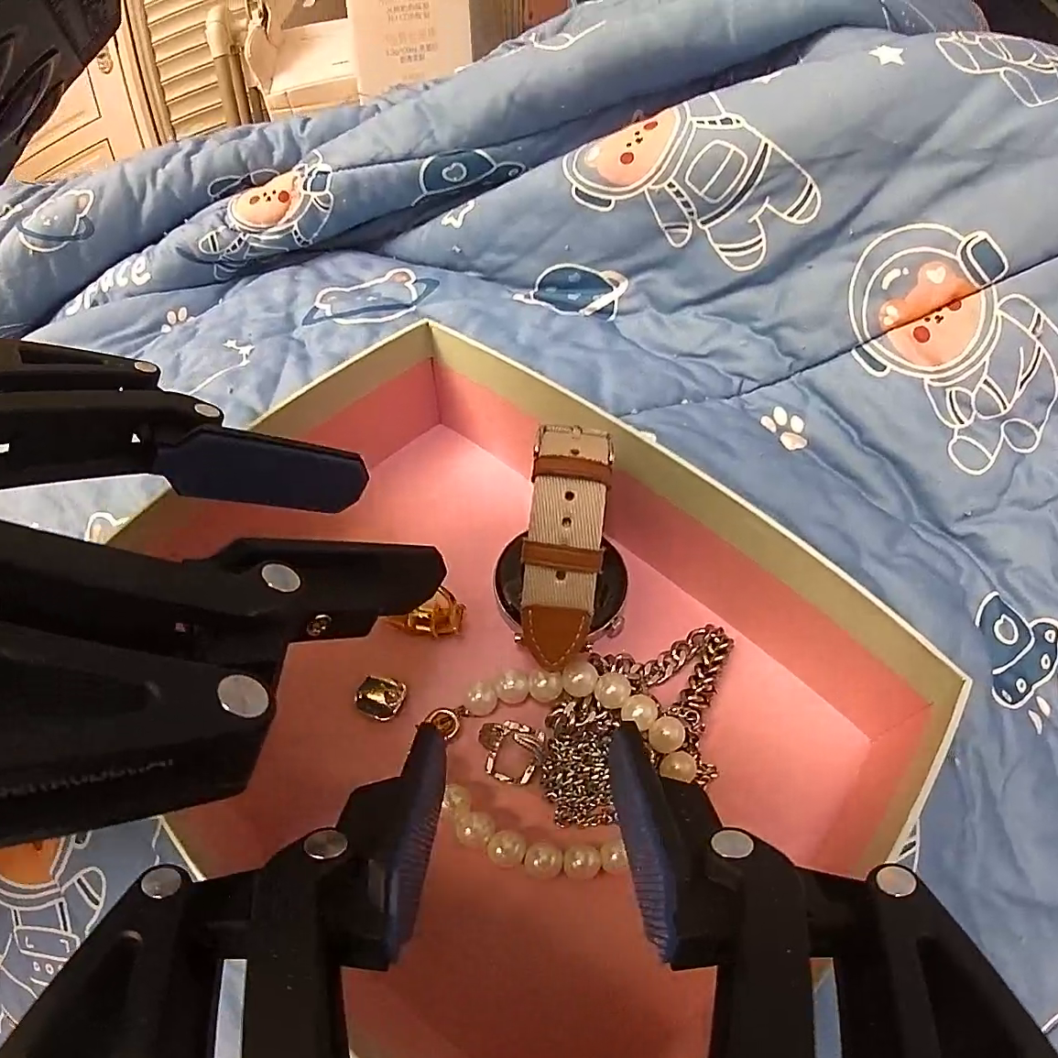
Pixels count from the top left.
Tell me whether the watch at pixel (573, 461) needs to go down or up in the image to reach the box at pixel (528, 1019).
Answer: down
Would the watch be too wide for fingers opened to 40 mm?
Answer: no
